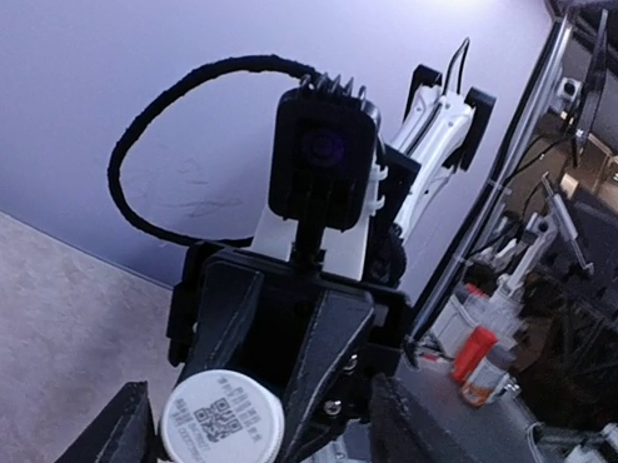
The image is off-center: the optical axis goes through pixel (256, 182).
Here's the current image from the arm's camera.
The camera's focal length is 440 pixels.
Starting at the gripper's fingertips, how far do you go along each camera axis (x right, y down, z forward) to get to the QR label? Answer in mm as x, y, z. Answer: (-10, 0, -9)
